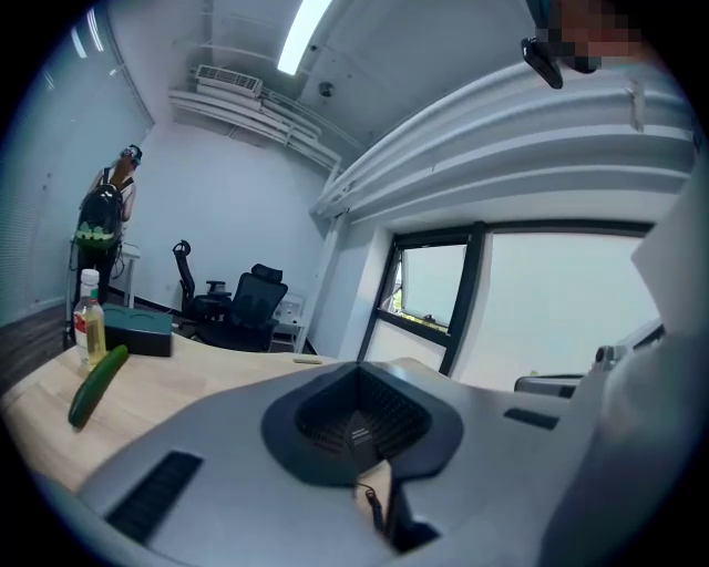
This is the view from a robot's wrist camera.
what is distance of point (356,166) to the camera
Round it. 116 cm from the camera.
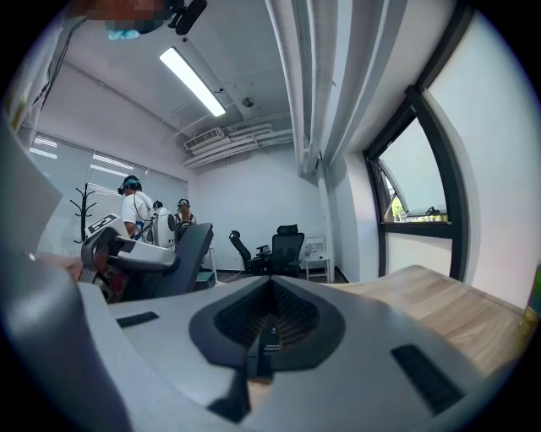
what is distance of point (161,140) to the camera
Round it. 205 cm from the camera.
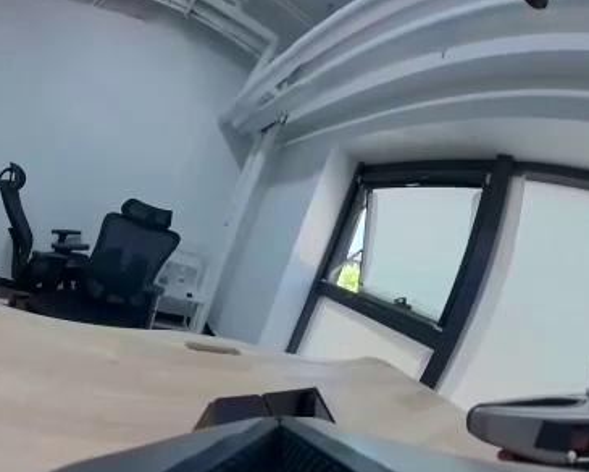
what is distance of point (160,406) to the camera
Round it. 21 cm from the camera.
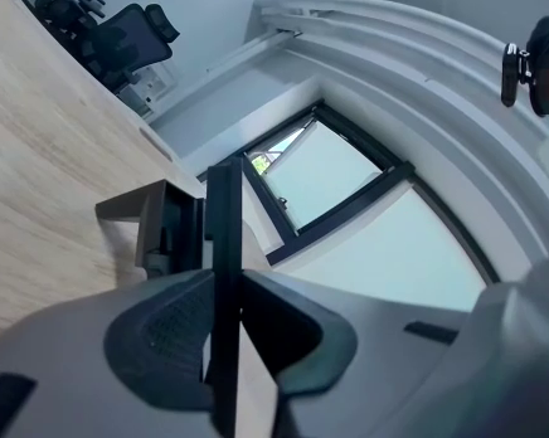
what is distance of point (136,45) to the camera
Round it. 69 cm from the camera.
